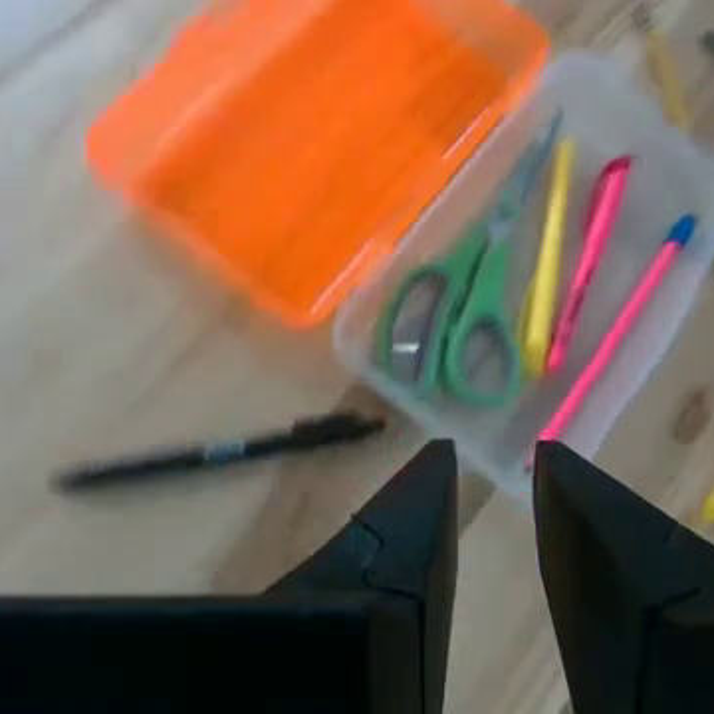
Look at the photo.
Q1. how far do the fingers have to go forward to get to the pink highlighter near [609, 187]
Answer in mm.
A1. The pink highlighter near [609, 187] lies ahead of the gripper tips, along the gripper axis, by 275 millimetres.

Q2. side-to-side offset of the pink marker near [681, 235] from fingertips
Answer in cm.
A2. The lateral shift required before the jaws line up with the pink marker near [681, 235] is 12.4 centimetres to the right.

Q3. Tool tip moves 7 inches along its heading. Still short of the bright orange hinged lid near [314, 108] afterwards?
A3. yes

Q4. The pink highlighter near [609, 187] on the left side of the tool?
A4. no

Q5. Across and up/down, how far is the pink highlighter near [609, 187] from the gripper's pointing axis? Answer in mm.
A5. The in-plane displacement from the gripper axis to the pink highlighter near [609, 187] amounts to 81 millimetres to the right and 25 millimetres up.

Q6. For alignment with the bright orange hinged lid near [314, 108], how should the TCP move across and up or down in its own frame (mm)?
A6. The alignment correction needed for the bright orange hinged lid near [314, 108] in the tool frame is 81 millimetres to the left and 66 millimetres up.

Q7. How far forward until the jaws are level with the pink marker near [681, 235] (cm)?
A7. The gripper's remaining advance to be level with the pink marker near [681, 235] is 27.4 centimetres.

